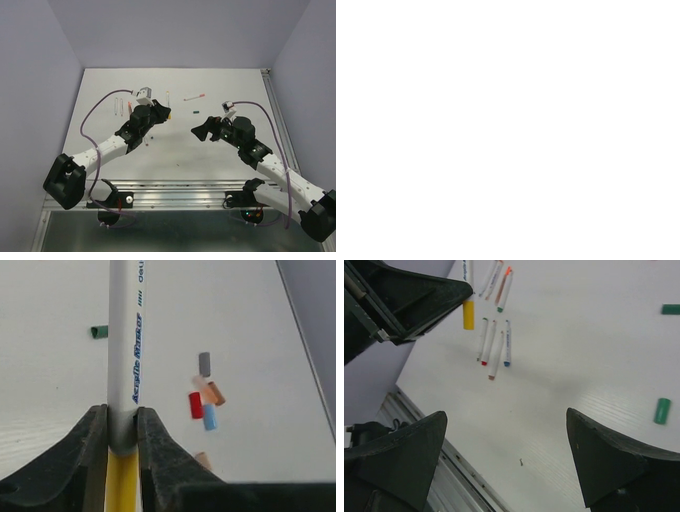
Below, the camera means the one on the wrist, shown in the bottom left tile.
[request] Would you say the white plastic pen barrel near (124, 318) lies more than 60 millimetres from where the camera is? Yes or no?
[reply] yes
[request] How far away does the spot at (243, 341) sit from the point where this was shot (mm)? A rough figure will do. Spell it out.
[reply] five hundred seventy-one millimetres
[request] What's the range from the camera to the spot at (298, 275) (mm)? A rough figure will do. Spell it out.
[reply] seven hundred fifty-three millimetres
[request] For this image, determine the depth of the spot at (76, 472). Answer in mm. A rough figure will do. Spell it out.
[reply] eighty-four millimetres
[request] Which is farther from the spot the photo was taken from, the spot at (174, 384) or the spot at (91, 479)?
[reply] the spot at (174, 384)
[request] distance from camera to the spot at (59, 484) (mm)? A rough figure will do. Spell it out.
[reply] seventy-six millimetres
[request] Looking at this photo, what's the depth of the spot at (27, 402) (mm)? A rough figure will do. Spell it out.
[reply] three hundred twenty-six millimetres
